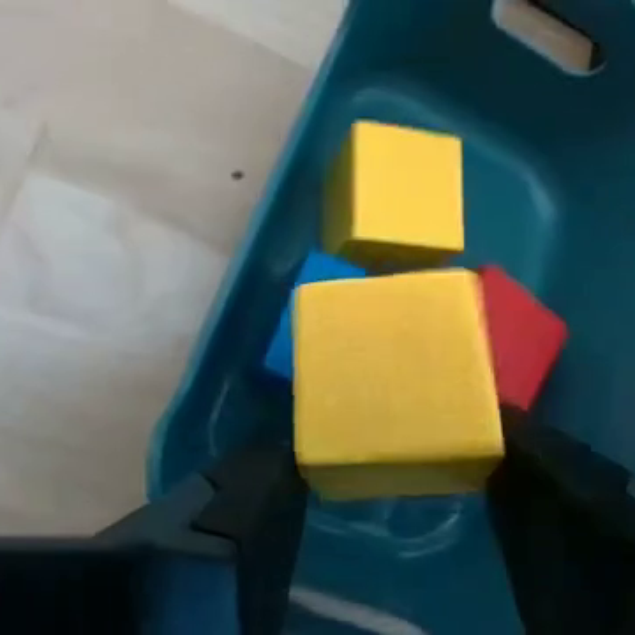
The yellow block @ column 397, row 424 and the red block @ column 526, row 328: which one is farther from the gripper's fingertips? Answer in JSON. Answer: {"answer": "red block"}
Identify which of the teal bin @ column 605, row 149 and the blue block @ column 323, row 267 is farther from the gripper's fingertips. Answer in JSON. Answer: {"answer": "teal bin"}
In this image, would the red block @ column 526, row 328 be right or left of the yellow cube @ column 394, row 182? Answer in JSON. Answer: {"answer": "right"}
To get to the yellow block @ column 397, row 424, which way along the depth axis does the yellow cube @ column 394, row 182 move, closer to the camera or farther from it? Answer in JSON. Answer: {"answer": "closer"}
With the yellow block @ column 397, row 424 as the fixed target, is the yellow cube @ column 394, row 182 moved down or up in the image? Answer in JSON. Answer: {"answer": "down"}
